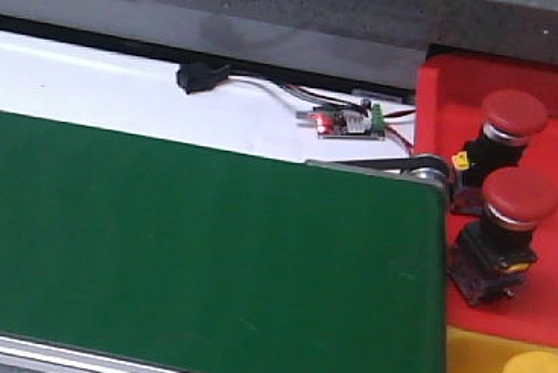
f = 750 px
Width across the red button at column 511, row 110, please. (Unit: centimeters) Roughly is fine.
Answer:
The real width of the red button at column 511, row 110 is roughly 4 cm.
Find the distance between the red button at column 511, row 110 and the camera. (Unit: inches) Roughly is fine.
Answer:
Seen from the camera, the red button at column 511, row 110 lies at a depth of 17 in.
